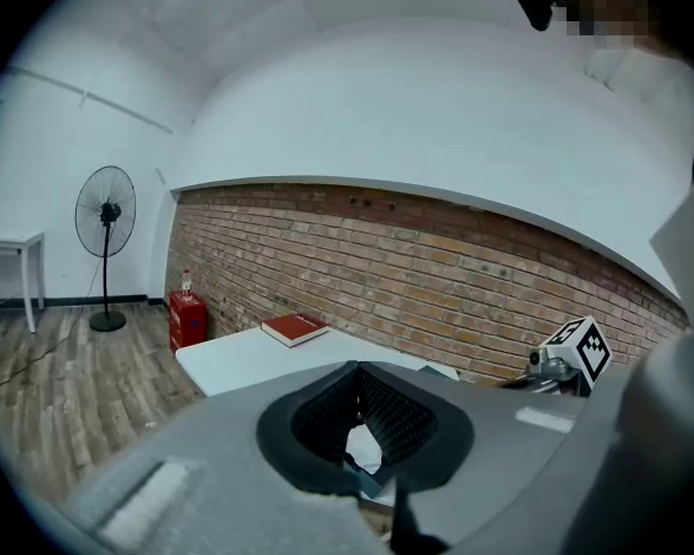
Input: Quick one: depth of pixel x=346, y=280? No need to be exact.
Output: Estimated at 83 cm.
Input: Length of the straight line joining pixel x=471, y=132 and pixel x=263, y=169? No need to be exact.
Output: My estimate is 102 cm.
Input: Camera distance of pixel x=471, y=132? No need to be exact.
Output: Depth: 50 cm.
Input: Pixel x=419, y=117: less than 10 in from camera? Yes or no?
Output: no
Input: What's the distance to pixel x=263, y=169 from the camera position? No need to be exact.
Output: Roughly 86 cm from the viewpoint.
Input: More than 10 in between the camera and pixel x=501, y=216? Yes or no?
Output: yes
